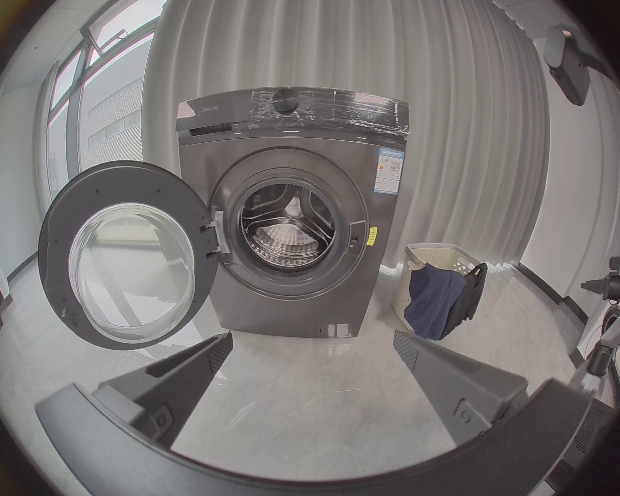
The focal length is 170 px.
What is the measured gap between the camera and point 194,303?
1.419 ft

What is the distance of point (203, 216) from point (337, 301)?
487 mm

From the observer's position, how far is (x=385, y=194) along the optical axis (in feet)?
1.367

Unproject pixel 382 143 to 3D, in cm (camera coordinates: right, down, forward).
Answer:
(17.3, -24.9, 35.9)

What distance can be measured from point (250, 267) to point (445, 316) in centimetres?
76.7

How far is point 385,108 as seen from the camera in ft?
1.042

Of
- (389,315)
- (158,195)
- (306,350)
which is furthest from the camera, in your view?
(389,315)

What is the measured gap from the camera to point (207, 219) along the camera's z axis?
407 millimetres

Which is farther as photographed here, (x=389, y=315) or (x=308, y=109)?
(x=389, y=315)

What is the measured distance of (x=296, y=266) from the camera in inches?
23.85

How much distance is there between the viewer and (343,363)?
1.950ft

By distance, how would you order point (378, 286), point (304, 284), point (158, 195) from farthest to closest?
point (378, 286) > point (304, 284) > point (158, 195)

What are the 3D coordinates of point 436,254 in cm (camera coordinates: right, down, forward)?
(67.8, 3.4, 81.2)

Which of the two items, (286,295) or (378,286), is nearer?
(286,295)

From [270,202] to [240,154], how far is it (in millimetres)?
322

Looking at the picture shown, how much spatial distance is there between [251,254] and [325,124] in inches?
17.14

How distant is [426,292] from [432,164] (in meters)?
0.835

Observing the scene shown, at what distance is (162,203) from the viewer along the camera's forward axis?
0.993 ft

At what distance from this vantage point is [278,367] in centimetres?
56.8

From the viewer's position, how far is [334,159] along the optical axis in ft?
1.252

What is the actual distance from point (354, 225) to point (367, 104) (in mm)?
305

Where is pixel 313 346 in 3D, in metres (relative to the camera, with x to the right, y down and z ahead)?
(0.015, 0.409, 0.665)

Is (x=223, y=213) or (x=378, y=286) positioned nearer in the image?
(x=223, y=213)
